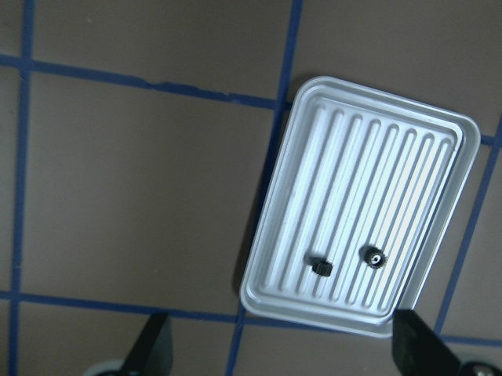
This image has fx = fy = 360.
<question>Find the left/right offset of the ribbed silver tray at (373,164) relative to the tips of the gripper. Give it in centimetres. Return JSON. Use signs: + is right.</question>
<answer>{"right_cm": 11.3}</answer>
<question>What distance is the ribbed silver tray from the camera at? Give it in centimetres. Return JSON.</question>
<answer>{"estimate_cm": 37.9}</answer>
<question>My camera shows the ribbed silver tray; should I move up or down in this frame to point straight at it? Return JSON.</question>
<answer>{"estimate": "up"}</answer>
